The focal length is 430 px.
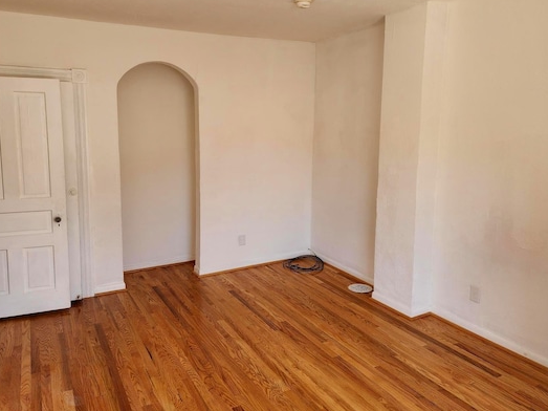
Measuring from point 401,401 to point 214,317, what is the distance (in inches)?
65.6

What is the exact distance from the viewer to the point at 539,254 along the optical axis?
9.43ft

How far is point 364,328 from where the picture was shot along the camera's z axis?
349cm

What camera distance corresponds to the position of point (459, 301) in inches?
137

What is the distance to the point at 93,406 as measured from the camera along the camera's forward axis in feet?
8.24

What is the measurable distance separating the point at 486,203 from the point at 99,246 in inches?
131

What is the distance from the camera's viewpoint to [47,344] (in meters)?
3.21

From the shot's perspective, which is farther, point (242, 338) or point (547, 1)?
point (242, 338)

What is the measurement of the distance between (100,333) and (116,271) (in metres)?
0.91

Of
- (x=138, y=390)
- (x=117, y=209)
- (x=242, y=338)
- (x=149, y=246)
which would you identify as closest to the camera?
(x=138, y=390)

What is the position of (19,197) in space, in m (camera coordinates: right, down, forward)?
(-2.09, -0.07, 3.56)

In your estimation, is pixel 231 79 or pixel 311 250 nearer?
pixel 231 79

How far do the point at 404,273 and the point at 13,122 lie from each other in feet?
11.3

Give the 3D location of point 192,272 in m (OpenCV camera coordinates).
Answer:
(-0.89, 0.72, 4.76)

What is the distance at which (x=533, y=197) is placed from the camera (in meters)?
2.86

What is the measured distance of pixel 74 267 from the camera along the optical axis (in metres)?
3.95

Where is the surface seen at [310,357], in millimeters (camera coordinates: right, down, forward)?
(256, 1054, 3070)

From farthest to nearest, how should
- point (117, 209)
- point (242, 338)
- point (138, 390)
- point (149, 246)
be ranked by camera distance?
point (149, 246), point (117, 209), point (242, 338), point (138, 390)

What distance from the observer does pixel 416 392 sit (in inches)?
105

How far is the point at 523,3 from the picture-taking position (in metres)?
2.81

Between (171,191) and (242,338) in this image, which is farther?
(171,191)

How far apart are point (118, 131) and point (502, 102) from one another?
3.52 meters

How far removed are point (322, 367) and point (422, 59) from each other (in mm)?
2398
